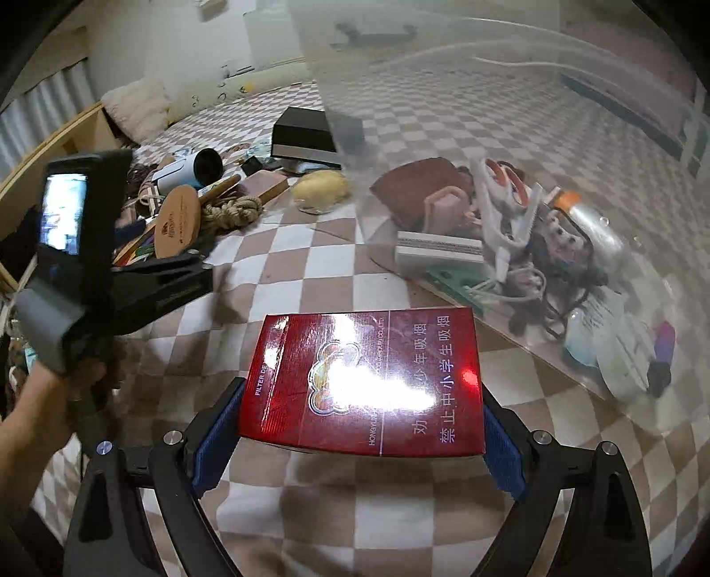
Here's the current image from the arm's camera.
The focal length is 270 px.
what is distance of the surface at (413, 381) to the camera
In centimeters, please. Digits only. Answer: 9.0
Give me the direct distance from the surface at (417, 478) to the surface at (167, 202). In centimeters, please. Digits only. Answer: 35.1
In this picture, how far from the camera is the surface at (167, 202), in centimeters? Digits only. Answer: 24.6
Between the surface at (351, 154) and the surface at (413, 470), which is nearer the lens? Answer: surface at (413, 470)
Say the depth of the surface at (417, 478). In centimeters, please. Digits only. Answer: 11.7
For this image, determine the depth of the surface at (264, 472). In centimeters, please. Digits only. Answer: 12.8
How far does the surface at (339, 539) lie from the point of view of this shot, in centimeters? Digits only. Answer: 10.1
